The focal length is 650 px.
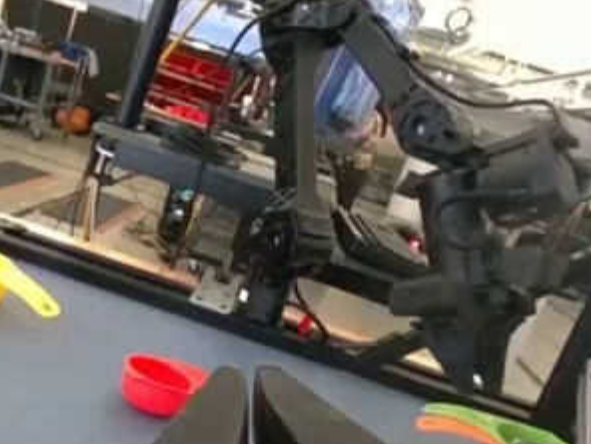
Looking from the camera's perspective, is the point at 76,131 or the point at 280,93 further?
the point at 76,131

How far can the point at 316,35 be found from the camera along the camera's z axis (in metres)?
0.783

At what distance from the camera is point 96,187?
50.61 inches

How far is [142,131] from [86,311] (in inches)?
25.44

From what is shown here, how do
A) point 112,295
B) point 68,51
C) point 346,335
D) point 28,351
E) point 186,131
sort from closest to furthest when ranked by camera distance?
point 28,351 < point 112,295 < point 346,335 < point 186,131 < point 68,51

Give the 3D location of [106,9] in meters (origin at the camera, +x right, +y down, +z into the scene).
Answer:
(-1.462, -1.636, 4.962)

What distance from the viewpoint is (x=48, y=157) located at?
5.353 meters

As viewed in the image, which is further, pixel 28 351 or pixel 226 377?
pixel 28 351

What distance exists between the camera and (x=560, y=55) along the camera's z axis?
4.470m

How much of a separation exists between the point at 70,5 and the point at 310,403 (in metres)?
5.401

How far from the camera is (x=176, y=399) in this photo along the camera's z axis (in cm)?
49.4

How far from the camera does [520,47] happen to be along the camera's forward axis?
449.9cm

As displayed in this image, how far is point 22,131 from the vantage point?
5281mm

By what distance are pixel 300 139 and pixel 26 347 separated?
1.284 feet

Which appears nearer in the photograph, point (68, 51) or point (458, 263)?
point (458, 263)

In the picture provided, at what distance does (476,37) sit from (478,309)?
4.228 meters

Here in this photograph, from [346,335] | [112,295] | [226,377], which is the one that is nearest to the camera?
[226,377]

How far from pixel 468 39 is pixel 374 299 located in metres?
3.759

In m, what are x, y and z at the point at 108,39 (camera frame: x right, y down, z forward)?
(-1.499, -1.457, 5.130)

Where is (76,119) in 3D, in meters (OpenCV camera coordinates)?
(-1.855, -0.875, 5.353)

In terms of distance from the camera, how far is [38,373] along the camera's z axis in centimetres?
49.8

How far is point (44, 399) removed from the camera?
0.464 metres

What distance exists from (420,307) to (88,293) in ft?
1.200
